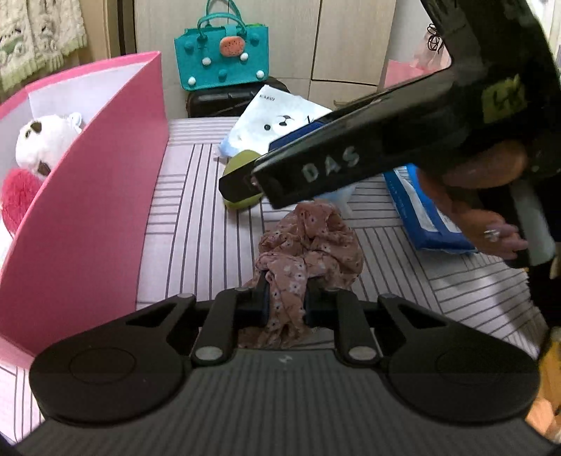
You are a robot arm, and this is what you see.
Of the big box at (x=87, y=218) and the striped table at (x=196, y=245), the shallower in depth is the big box.
Depth-wise, of point (x=263, y=38) and point (x=241, y=219), the nearer is point (x=241, y=219).
The Euclidean distance from the striped table at (x=196, y=245) to the blue wipes pack at (x=420, y=214) measures 196 mm.
Weighing the blue wipes pack at (x=420, y=214) against point (x=145, y=19) for camera distance, the nearer is the blue wipes pack at (x=420, y=214).
